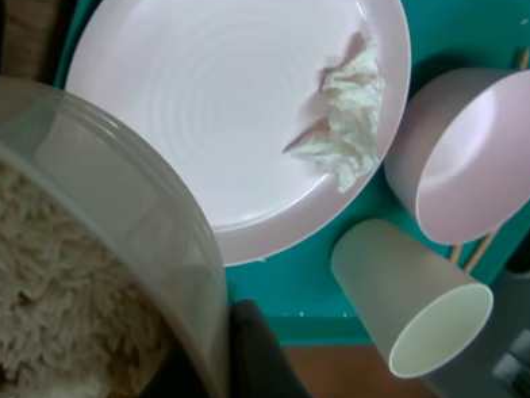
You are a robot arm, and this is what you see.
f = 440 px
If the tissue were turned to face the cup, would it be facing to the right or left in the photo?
right

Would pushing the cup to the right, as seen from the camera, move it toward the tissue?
no

